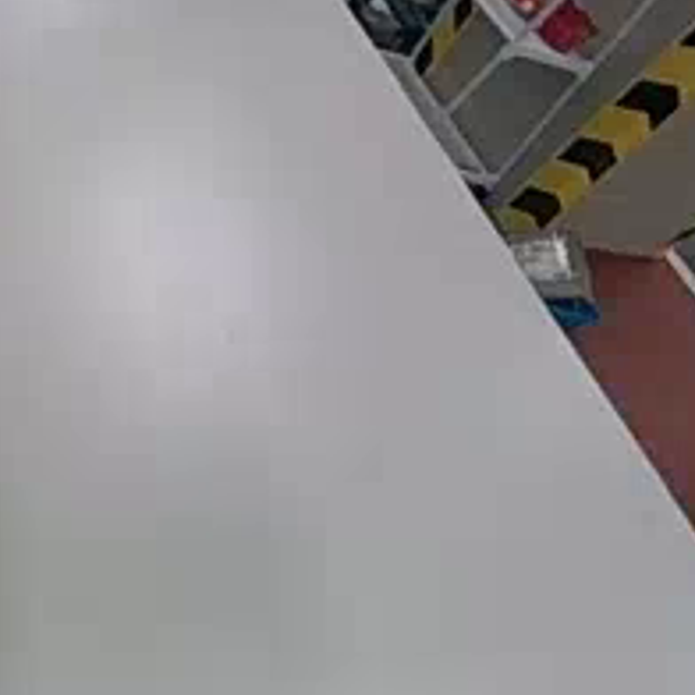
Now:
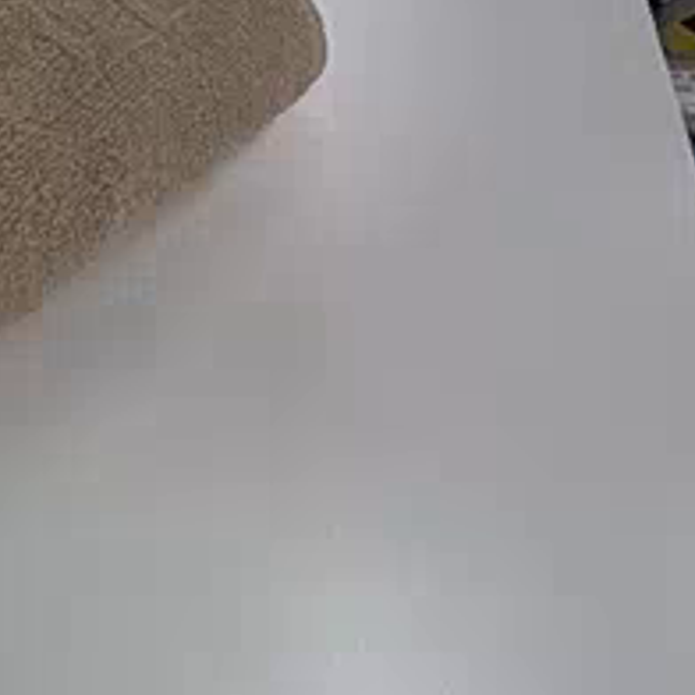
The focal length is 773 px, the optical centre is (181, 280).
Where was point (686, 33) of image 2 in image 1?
[516, 213]
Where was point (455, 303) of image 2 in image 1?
[288, 435]
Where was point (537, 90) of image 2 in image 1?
[340, 214]
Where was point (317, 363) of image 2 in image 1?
[118, 529]
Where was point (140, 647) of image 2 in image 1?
out of view
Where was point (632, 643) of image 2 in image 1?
out of view
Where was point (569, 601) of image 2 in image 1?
out of view
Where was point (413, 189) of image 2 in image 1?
[217, 319]
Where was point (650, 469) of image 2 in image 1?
[568, 599]
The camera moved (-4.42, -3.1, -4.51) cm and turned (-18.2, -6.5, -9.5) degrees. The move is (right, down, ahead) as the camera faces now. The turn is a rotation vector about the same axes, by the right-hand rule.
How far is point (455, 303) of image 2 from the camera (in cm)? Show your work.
Same point in image 1: (288, 435)
Lens distortion: small
Corrected for the turn = (288, 435) rotated by (18.2, 6.5, 9.5) degrees = (370, 212)
Disparity in y = 212 - 303 = -91 px
Pixels from centre = 212 - 280 = -68 px
Depth = (focal length * move down - pixels from centre * move ahead) / disparity = (773 * (-3.1) - (-68) * (-4.51)) / (-91) = (-2396.3 - 306.68) / (-91) = -2702.98 / (-91) = 29.7 cm
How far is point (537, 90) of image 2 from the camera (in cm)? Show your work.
Same point in image 1: (340, 214)
Lens distortion: small
Corrected for the turn = (340, 214) rotated by (18.2, 6.5, 9.5) degrees = (483, -16)
Disparity in y = -16 - 90 = -106 px
Pixels from centre = -16 - 280 = -296 px
Depth = (focal length * move down - pixels from centre * move ahead) / disparity = (773 * (-3.1) - (-296) * (-4.51)) / (-106) = (-2396.3 - 1334.96) / (-106) = -3731.26 / (-106) = 35.2 cm
